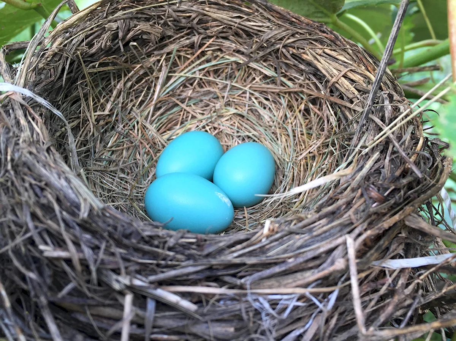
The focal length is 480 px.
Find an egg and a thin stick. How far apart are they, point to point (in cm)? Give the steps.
Egg: at (189, 203), depth ≈ 15.9 cm
Thin stick: at (355, 284), depth ≈ 11.8 cm
Gap in the image plane ≈ 4.7 cm
Depth gap = 15.9 - 11.8 = 4.1 cm
Total distance = √(gap in the image plane² + depth gap²) = √(4.7² + 4.1²) = 6.2 cm
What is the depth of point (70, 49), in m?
0.162
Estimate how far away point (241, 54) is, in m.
0.184
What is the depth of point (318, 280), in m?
0.122
